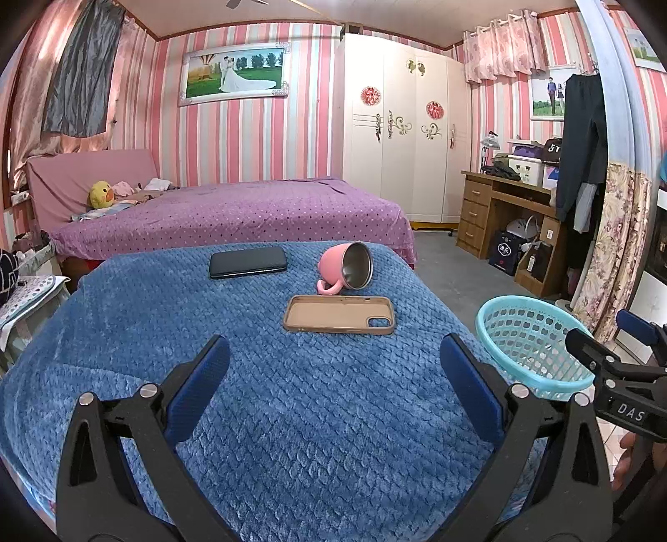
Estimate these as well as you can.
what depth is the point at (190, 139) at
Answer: 96.0 in
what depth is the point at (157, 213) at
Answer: 43.4 in
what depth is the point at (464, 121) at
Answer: 93.9 in
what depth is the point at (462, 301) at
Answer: 53.5 in
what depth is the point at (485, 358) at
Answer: 10.4 in
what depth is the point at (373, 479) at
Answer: 5.9 in
